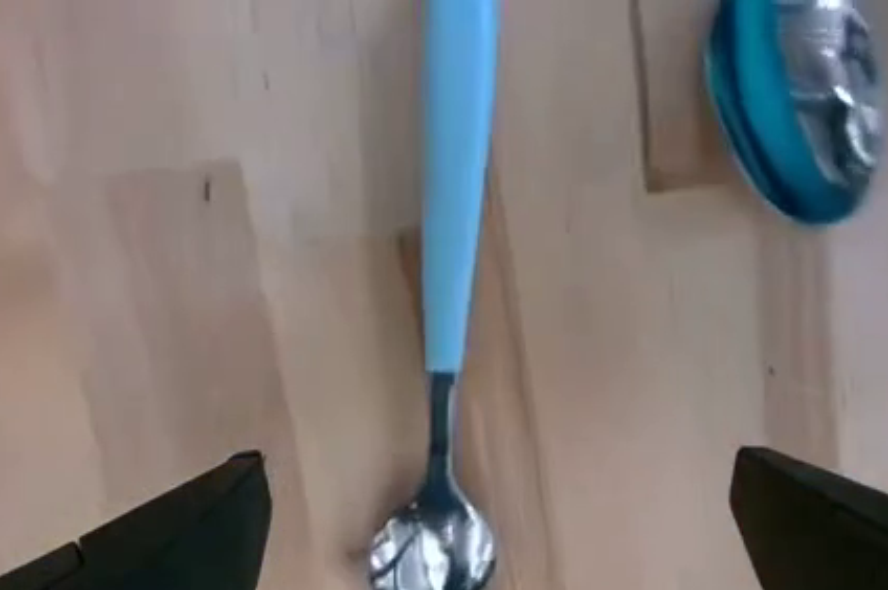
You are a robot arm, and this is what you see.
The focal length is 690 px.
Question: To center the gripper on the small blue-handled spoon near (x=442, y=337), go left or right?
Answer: Left.

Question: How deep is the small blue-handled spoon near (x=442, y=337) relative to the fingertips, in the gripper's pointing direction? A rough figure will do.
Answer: 5 centimetres.

